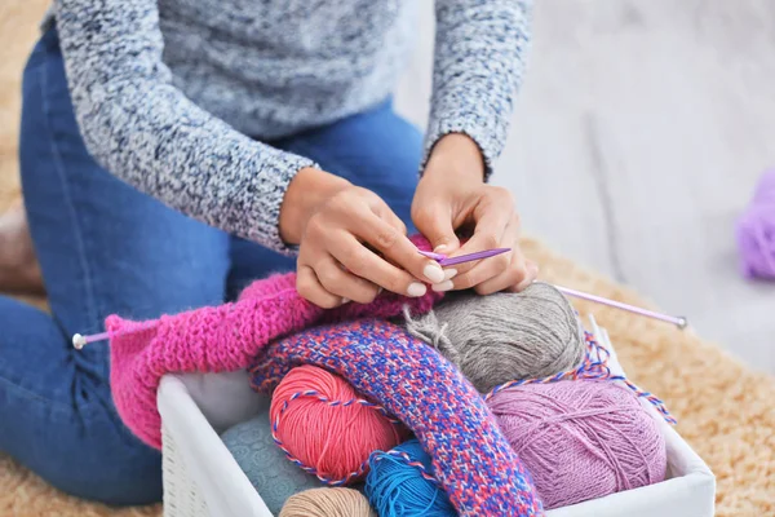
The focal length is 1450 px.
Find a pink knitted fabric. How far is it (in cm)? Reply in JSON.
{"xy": [220, 341], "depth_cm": 99.8}
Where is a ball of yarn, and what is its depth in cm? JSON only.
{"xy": [504, 335], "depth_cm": 97.4}
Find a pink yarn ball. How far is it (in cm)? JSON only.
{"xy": [581, 438], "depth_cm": 91.3}
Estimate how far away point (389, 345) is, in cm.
95.4
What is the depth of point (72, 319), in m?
1.296
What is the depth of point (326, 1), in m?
1.285
